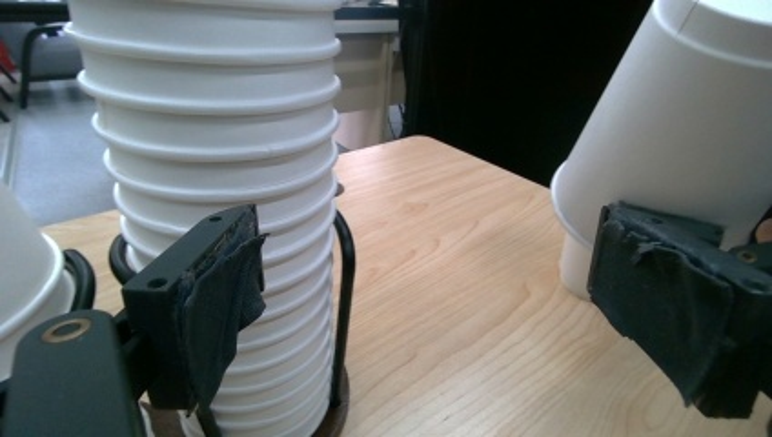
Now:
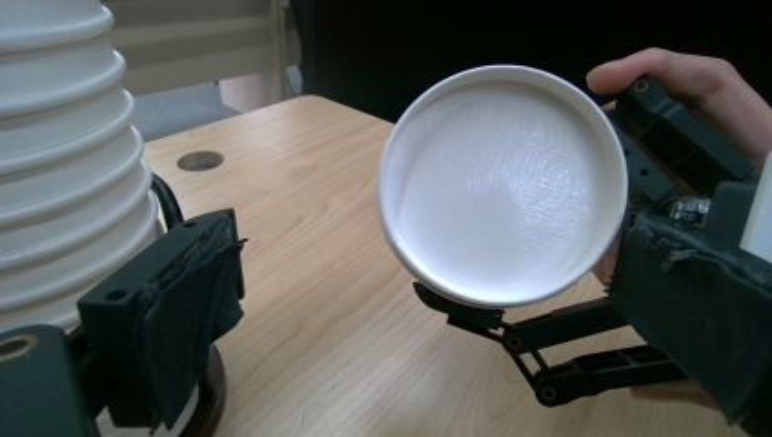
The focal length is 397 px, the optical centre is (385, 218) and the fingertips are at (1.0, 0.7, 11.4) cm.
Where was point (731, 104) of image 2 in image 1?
out of view
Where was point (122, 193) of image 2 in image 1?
[312, 226]
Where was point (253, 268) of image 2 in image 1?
[371, 293]
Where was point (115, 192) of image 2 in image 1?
[308, 224]
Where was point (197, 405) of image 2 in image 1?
[327, 410]
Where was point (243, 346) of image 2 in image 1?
[363, 364]
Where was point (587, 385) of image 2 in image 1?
out of view
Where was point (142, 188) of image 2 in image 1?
[327, 223]
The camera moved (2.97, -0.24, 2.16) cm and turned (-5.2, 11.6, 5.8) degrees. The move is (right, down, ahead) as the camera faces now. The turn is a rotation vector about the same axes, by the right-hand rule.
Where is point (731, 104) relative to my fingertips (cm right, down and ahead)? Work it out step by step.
Match in image 1: out of view, so can't triangulate
Estimated depth ~ 14.6 cm
Right of the camera ~ 12.9 cm
Down from the camera ~ -4.2 cm
Offset = (right, down, depth) - fingertips = (12.9, -4.2, 14.6) - (1.0, 0.7, 11.4) = (11.9, -4.9, 3.2) cm
Between the fingers? no
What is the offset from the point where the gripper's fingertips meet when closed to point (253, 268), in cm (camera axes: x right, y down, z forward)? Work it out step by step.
Match in image 1: (371, 293)
Lens distortion: small
Without the rotation = (371, 293) rotated by (5.2, -11.6, -5.8) degrees = (296, 263)
Shift in x = 296 - 253 = 43 px
Pixels from centre = 296 - 385 = -89 px
Depth = (focal length * move right - pixels from centre * move ahead) / shift = (397 * 2.97 - (-89) * 2.16) / 43 = (1179.09 - (-192.24)) / 43 = 1371.33 / 43 = 31.9 cm
Right of the camera = (x - centre x) * depth / focal length = (253 - 385) * 31.9 / 397 = -10.6 cm
Down from the camera = (y - centre y) * depth / focal length = (268 - 218) * 31.9 / 397 = 4.0 cm
Offset = (right, down, depth) - fingertips = (-10.6, 4.0, 31.9) - (1.0, 0.7, 11.4) = (-11.6, 3.3, 20.5) cm
Between the fingers? no
